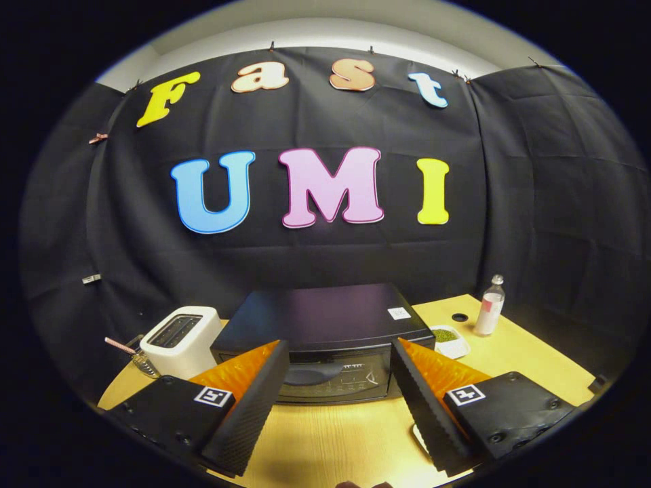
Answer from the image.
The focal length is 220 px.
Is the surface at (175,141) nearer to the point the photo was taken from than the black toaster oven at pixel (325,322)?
nope
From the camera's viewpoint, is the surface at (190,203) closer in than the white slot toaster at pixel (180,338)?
nope
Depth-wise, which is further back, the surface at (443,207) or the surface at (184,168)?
the surface at (443,207)
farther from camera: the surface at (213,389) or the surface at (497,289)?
the surface at (497,289)
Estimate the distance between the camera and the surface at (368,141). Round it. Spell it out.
seventy-five centimetres
